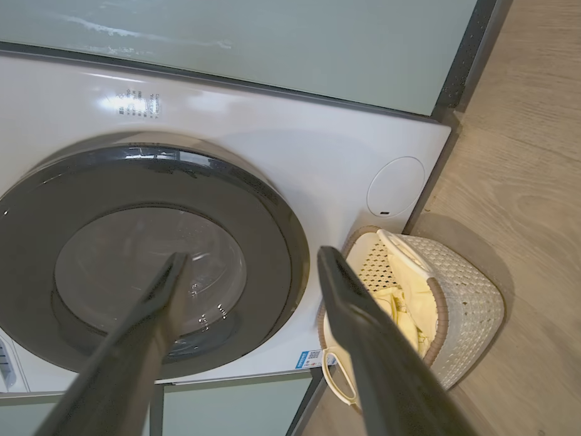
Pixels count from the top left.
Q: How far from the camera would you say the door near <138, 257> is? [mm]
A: It's about 465 mm away.
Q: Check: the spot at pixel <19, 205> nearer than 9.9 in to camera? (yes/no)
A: No
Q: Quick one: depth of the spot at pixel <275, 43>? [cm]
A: Roughly 37.1 cm.
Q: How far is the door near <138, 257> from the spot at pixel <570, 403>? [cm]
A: 60.0 cm
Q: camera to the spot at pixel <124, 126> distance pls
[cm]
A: The depth is 35.4 cm.
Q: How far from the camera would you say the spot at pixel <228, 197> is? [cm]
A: Depth: 39.6 cm.
